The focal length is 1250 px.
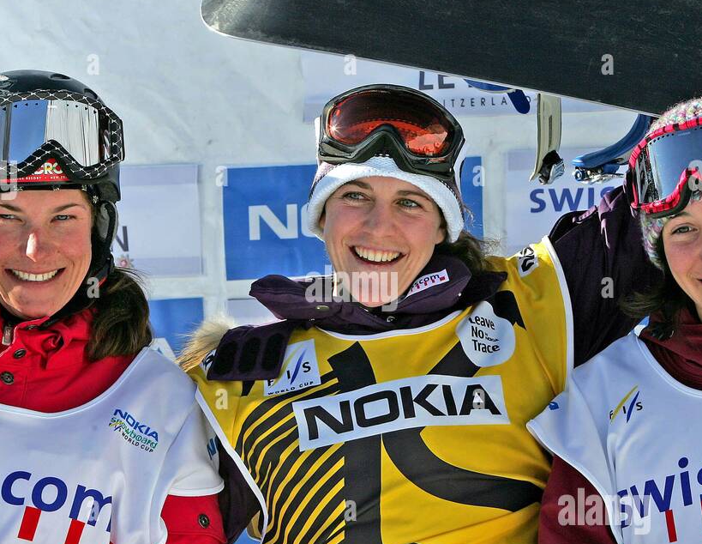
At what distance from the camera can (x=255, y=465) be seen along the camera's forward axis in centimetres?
235

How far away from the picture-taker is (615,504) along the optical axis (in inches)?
85.7

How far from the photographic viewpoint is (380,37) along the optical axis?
9.08 ft

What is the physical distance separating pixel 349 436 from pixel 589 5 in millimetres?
1161

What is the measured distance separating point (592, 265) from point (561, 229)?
0.13 meters

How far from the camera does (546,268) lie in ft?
8.33

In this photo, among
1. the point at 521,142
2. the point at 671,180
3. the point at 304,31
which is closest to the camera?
the point at 671,180

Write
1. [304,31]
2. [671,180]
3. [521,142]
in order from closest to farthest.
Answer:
[671,180]
[304,31]
[521,142]

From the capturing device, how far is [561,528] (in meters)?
2.20

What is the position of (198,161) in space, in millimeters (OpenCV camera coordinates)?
(-452, -326, 3720)

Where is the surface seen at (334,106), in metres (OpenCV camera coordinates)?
(-0.03, -0.33, 2.56)

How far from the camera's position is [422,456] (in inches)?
89.9

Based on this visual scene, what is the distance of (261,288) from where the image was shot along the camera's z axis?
247cm

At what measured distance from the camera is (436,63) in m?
2.75

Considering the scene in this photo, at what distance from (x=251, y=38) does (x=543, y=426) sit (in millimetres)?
1069

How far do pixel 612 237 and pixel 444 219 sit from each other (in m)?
0.34

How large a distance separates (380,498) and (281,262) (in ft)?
5.23

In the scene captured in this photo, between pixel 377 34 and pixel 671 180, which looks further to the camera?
pixel 377 34

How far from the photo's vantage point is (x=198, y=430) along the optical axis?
2.41m

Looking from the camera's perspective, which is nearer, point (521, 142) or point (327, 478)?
point (327, 478)

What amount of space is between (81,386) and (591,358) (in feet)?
3.24

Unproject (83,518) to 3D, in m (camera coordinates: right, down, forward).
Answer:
(-0.49, 0.45, 2.28)

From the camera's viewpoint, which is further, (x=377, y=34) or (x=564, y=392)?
(x=377, y=34)
